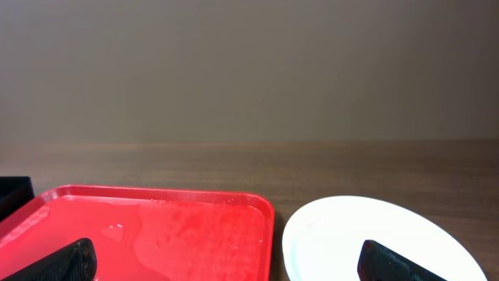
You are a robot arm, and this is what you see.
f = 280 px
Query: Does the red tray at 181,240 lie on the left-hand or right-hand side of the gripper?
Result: Left.
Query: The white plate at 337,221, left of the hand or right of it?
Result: Right.
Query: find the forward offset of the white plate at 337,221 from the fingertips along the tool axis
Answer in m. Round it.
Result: 0.21 m.
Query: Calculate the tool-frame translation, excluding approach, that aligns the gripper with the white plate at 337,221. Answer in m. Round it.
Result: Right 0.14 m and down 0.15 m.
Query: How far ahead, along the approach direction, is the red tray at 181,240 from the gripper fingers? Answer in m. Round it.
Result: 0.21 m.
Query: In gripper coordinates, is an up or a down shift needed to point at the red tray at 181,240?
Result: Down.
